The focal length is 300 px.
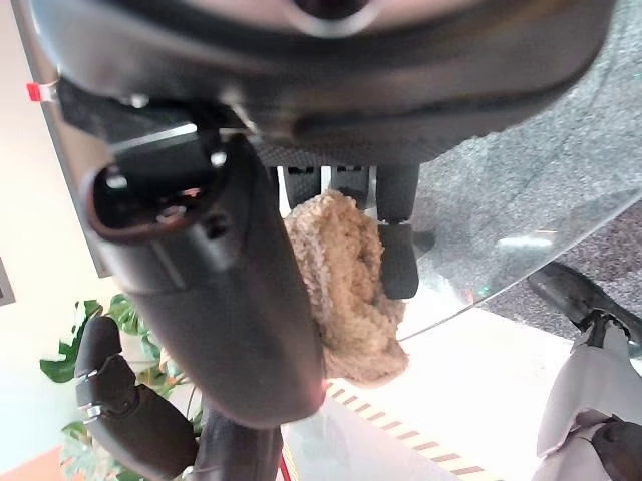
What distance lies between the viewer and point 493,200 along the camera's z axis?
59.0 centimetres

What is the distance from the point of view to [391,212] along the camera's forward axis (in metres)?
0.124

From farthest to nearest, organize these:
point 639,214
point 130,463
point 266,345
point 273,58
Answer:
point 639,214, point 130,463, point 266,345, point 273,58

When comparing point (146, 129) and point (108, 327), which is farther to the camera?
point (108, 327)

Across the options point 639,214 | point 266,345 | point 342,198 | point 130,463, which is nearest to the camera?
point 266,345

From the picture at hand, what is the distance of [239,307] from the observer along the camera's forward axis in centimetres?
6.7

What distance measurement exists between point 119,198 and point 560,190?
2.104 ft

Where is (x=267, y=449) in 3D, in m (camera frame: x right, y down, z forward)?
(-0.036, 0.140, 0.213)

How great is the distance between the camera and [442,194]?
0.662m

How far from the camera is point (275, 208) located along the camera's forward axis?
2.76 inches

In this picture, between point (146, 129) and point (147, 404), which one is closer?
point (146, 129)

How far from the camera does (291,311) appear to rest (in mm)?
77

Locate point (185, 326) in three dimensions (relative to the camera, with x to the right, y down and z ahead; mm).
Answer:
(-30, 17, 67)

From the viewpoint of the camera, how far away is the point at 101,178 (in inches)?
2.33

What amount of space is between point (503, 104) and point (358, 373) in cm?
9.2

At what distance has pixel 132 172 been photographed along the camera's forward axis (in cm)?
5.8

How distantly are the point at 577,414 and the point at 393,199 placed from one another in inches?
13.47

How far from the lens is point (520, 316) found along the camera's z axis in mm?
632

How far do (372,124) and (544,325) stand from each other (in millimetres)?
726

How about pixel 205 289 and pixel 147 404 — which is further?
pixel 147 404

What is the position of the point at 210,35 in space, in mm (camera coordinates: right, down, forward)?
(-15, -29, 41)

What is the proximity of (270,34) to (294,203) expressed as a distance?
0.092 metres
